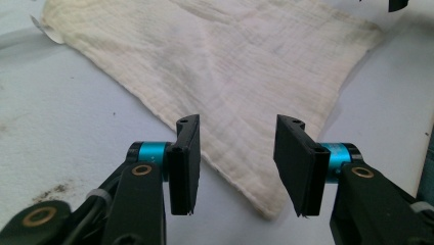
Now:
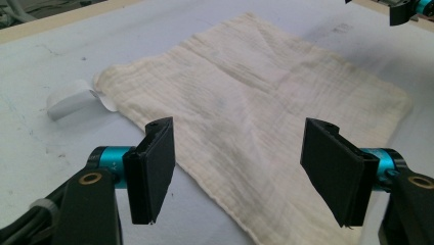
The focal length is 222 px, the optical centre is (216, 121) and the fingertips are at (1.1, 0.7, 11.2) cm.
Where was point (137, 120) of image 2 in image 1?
[84, 50]
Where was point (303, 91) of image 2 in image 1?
[268, 25]
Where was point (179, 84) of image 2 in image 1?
[135, 19]
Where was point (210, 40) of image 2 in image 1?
out of view
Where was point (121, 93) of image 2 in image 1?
[67, 24]
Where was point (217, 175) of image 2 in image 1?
[164, 94]
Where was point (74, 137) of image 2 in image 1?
[13, 66]
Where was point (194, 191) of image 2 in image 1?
[139, 110]
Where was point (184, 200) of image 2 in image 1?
[127, 118]
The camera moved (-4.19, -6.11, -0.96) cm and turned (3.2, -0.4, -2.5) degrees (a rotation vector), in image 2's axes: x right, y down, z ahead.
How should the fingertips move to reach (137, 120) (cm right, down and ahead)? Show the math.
Match in image 1: (84, 50)
Lens distortion: small
Without the rotation = (84, 50) rotated by (-3.2, 0.4, 2.5) degrees = (91, 58)
Shift in y = 58 - 120 = -62 px
Pixels from centre = 58 - 121 = -63 px
Depth = (focal length * move down - pixels from centre * move ahead) / shift = (222 * (-6.11) - (-63) * (-0.96)) / (-62) = (-1356.42 - 60.48) / (-62) = -1416.9 / (-62) = 22.9 cm
Right of the camera = (x - centre x) * depth / focal length = (137 - 216) * 22.9 / 222 = -8.1 cm
Down from the camera = (y - centre y) * depth / focal length = (120 - 121) * 22.9 / 222 = -0.1 cm
From the fingertips = (right, down, depth) - fingertips = (-8.1, -0.1, 22.9) - (1.1, 0.7, 11.2) = (-9.2, -0.8, 11.7) cm
Between the fingers? no
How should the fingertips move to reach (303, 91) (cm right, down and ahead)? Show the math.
Match in image 1: (268, 25)
Lens distortion: small
Without the rotation = (268, 25) rotated by (-3.2, 0.4, 2.5) degrees = (272, 42)
Shift in y = 42 - 91 = -49 px
Pixels from centre = 42 - 121 = -79 px
Depth = (focal length * move down - pixels from centre * move ahead) / shift = (222 * (-6.11) - (-79) * (-0.96)) / (-49) = (-1356.42 - 75.84) / (-49) = -1432.26 / (-49) = 29.2 cm
Right of the camera = (x - centre x) * depth / focal length = (303 - 216) * 29.2 / 222 = 11.4 cm
Down from the camera = (y - centre y) * depth / focal length = (91 - 121) * 29.2 / 222 = -3.9 cm
From the fingertips = (right, down, depth) - fingertips = (11.4, -3.9, 29.2) - (1.1, 0.7, 11.2) = (10.3, -4.6, 18.0) cm
Between the fingers? no
